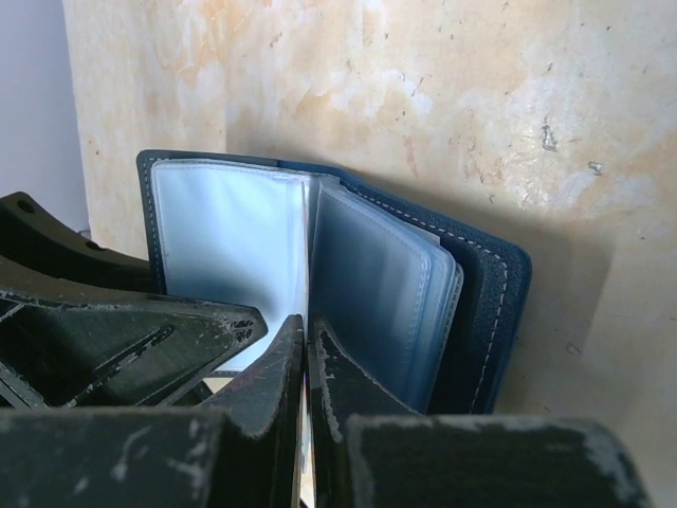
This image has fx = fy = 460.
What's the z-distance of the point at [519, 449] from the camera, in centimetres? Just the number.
3.3

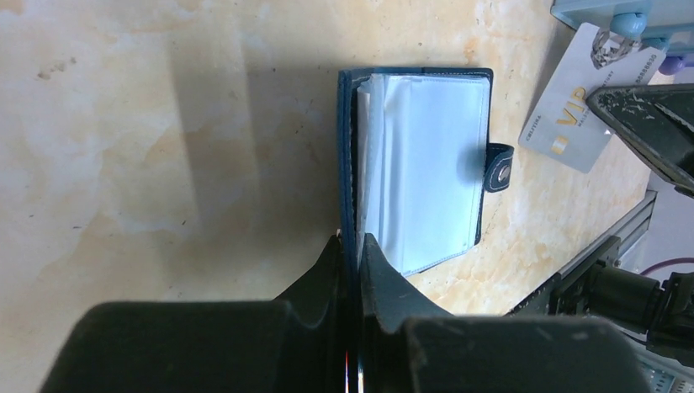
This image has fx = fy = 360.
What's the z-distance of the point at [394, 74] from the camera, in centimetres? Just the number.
14.9

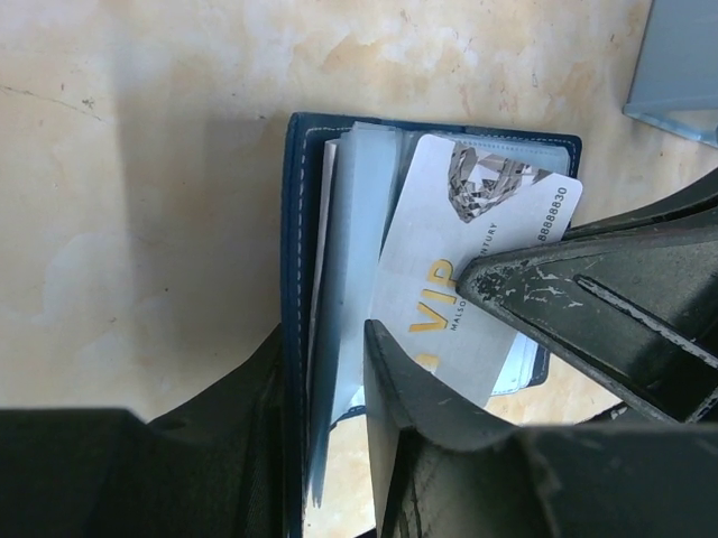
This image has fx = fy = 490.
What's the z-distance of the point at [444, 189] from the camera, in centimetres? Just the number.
15.3

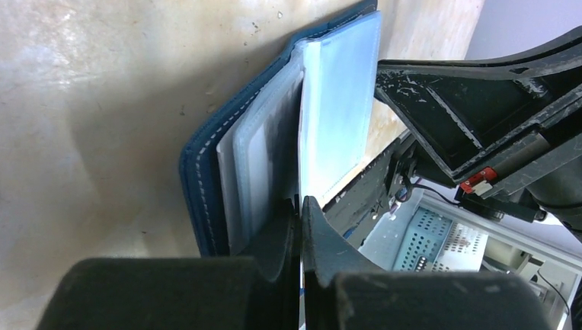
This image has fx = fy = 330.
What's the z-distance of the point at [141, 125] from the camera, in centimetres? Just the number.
9.1

